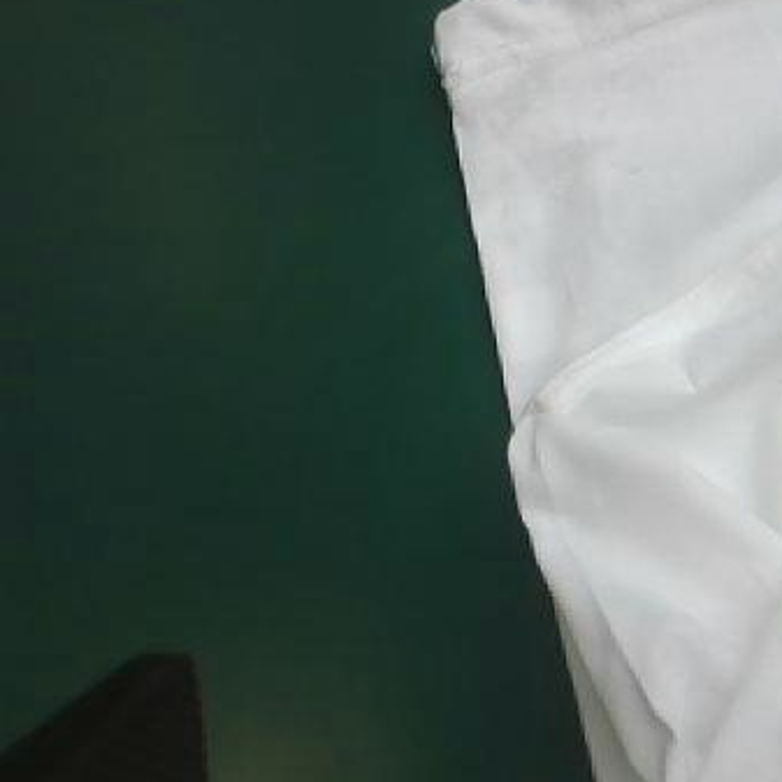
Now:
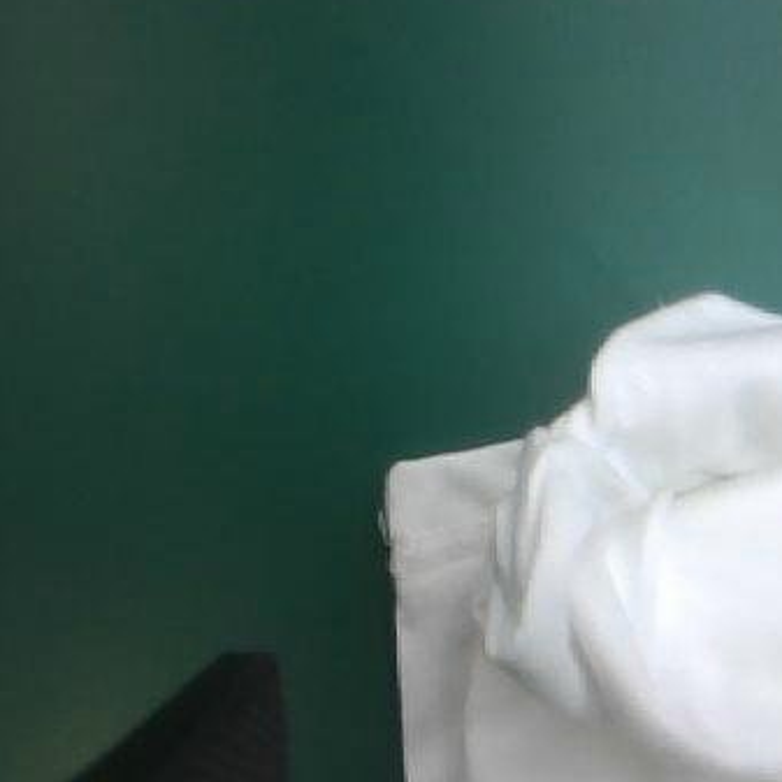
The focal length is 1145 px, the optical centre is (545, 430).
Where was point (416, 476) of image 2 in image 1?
[453, 18]
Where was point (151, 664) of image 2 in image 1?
[280, 175]
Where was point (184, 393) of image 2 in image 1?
out of view
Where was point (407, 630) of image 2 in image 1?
[461, 126]
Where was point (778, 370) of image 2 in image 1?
out of view
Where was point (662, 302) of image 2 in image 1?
out of view
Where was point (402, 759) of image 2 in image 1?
[464, 215]
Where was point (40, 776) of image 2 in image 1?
[208, 261]
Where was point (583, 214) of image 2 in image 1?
out of view
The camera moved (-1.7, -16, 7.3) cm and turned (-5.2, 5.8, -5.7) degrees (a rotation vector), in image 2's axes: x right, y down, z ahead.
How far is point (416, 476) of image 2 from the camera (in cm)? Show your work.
Match in image 1: (453, 18)
Lens distortion: small
Without the rotation = (453, 18) rotated by (5.2, -5.8, 5.7) degrees = (378, -123)
Shift in y = -123 - 476 = -599 px
Pixels from centre = -123 - 430 = -553 px
Depth = (focal length * move down - pixels from centre * move ahead) / shift = (1145 * (-16) - (-553) * 7.3) / (-599) = (-18320 - (-4036.9)) / (-599) = -14283.1 / (-599) = 23.8 cm
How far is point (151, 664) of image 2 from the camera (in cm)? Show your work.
Match in image 1: (280, 175)
Lens distortion: small
Without the rotation = (280, 175) rotated by (5.2, -5.8, 5.7) degrees = (180, 22)
Shift in y = 22 - 664 = -642 px
Pixels from centre = 22 - 430 = -408 px
Depth = (focal length * move down - pixels from centre * move ahead) / shift = (1145 * (-16) - (-408) * 7.3) / (-642) = (-18320 - (-2978.4)) / (-642) = -15341.6 / (-642) = 23.9 cm
